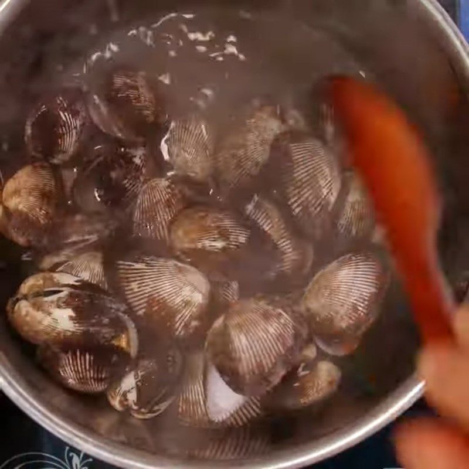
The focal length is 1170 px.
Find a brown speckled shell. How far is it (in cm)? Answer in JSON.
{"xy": [345, 299], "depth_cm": 50.9}
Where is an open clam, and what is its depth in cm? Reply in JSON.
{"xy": [70, 313], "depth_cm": 49.9}
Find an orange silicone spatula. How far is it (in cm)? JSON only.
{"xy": [399, 194], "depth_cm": 48.6}
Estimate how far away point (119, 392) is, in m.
0.505
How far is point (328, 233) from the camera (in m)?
0.538
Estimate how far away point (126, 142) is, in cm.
54.6
